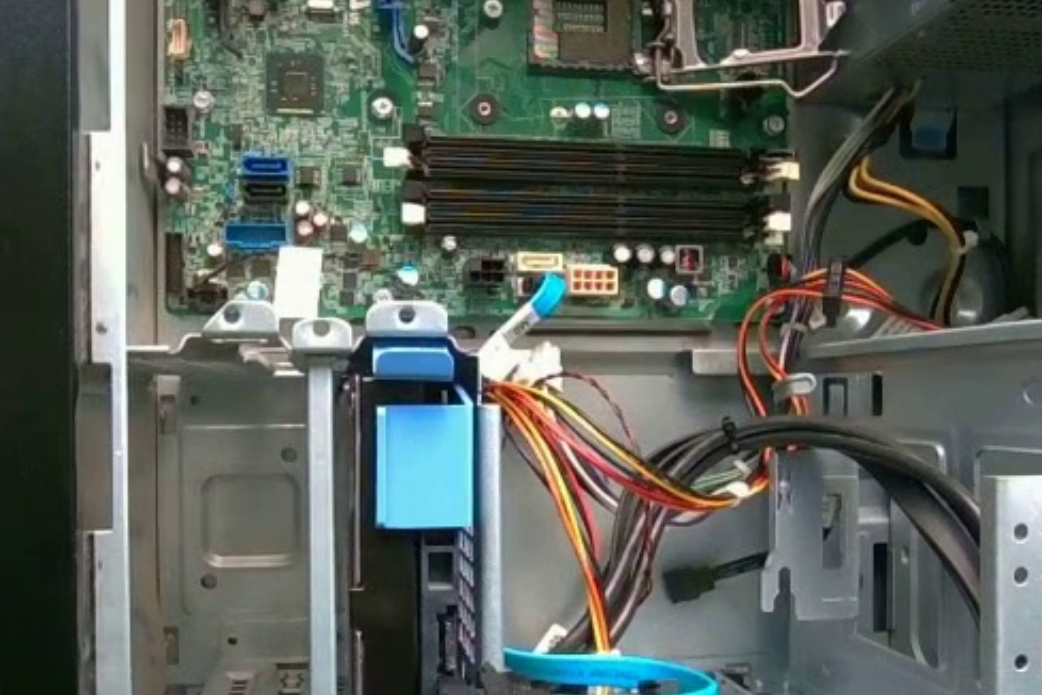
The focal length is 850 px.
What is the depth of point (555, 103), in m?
0.329
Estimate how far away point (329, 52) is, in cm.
31.7
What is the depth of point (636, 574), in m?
0.285
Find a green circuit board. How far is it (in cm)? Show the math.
Pixel: (288, 71)
Endpoints: (163, 99), (785, 99)
Size in the image = 785 - 163 = 622 px
Actual size ~ 24.3 cm
Depth = focal length * actual size / size in the image = 850 * 24.3 / 622 = 33.2 cm
